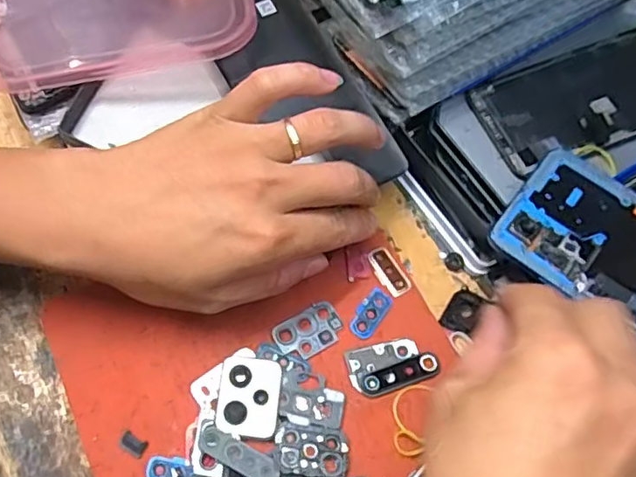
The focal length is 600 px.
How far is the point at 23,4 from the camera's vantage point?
375 mm

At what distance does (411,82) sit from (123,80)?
16.8cm

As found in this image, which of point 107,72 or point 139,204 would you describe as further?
point 107,72

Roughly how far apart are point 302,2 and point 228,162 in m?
0.168

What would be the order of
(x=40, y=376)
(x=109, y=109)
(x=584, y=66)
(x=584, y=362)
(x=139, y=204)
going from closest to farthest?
1. (x=584, y=362)
2. (x=139, y=204)
3. (x=40, y=376)
4. (x=109, y=109)
5. (x=584, y=66)

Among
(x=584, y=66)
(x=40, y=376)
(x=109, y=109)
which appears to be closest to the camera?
(x=40, y=376)

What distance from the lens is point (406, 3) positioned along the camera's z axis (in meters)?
0.289

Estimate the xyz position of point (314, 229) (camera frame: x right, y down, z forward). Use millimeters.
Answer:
(-3, -4, 289)

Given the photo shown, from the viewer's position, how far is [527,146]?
36.5cm

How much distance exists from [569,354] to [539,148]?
6.80 inches

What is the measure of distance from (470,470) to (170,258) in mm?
148

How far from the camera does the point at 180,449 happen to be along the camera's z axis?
0.968 ft

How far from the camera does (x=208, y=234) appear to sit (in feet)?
0.860

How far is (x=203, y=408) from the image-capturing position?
304mm

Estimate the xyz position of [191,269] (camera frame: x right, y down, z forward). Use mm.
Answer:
(-58, 14, 267)

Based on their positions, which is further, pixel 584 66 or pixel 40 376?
pixel 584 66

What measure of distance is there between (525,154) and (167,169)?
0.694 feet

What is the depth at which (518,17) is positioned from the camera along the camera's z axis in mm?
369

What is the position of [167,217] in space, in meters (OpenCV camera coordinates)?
(-0.068, -0.009, 0.260)

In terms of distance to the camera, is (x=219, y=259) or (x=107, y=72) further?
(x=107, y=72)

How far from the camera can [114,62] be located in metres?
0.332

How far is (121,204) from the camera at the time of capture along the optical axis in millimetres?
257

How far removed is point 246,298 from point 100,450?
4.25 inches
